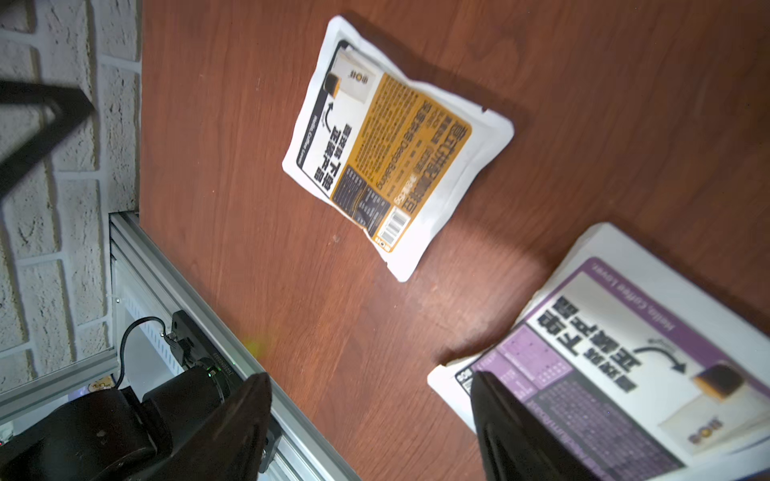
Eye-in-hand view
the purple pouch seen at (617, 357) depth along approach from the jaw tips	22mm
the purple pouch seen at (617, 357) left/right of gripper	right
